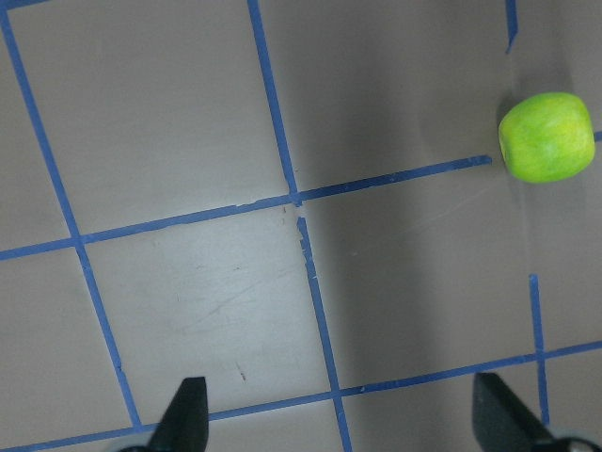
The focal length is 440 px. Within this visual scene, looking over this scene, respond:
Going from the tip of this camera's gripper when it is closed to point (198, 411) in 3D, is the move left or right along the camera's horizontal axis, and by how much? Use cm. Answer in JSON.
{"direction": "left", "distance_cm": 4.5}

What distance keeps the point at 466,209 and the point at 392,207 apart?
0.08m

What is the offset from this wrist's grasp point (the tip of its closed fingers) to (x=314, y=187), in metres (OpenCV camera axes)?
(-0.002, -0.098, 0.298)

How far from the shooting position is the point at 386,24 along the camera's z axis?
16.66 inches

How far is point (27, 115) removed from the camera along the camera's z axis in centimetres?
43.8

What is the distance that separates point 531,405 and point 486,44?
415 mm

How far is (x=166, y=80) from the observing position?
432mm

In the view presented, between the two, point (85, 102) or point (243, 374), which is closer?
point (85, 102)

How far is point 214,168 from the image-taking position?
45.2 cm

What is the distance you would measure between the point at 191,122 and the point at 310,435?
0.39 m

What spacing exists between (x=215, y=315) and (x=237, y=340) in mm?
38

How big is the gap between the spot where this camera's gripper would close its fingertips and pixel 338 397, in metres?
0.38

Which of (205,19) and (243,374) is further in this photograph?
(243,374)

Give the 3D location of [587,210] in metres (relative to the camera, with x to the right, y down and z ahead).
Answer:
(0.305, -0.016, 0.468)

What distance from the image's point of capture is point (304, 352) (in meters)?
0.50

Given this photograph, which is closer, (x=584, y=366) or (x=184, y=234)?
(x=184, y=234)

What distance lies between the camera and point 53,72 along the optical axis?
42.9cm

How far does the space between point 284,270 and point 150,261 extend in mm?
147

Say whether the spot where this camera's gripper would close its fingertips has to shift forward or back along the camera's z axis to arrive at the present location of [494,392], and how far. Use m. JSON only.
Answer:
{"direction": "back", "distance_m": 0.031}

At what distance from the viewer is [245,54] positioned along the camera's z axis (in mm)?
428

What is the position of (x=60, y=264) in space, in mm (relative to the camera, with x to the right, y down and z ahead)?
(-267, 42, 474)

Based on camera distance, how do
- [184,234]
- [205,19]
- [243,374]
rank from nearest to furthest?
[205,19], [184,234], [243,374]

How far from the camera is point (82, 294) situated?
1.581ft

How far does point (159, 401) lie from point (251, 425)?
0.370ft

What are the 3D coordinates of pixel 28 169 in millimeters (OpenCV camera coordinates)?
(-287, -58, 450)

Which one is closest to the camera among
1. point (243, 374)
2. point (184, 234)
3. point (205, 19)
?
point (205, 19)

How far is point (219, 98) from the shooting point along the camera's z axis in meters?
0.44
